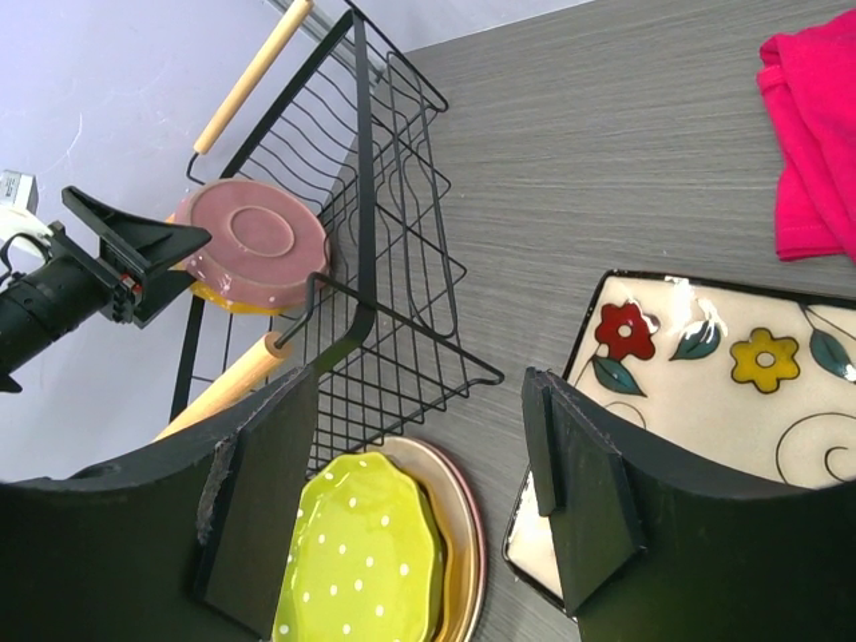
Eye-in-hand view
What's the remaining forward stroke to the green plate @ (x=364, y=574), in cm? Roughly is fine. Around 3 centimeters.
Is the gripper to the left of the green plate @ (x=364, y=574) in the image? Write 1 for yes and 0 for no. 0
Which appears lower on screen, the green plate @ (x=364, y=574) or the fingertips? The green plate @ (x=364, y=574).
